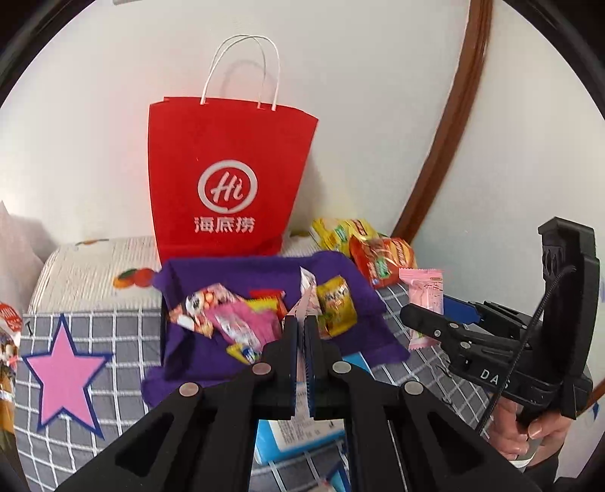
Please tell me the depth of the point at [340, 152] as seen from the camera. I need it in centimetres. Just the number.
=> 46.6
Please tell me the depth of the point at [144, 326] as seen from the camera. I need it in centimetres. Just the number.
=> 26.4
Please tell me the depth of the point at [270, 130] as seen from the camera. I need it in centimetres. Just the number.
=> 26.2
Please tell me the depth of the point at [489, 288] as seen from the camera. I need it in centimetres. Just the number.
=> 47.6
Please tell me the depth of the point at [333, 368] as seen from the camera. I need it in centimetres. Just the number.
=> 7.7
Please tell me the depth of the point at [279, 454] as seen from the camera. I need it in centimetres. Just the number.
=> 15.9
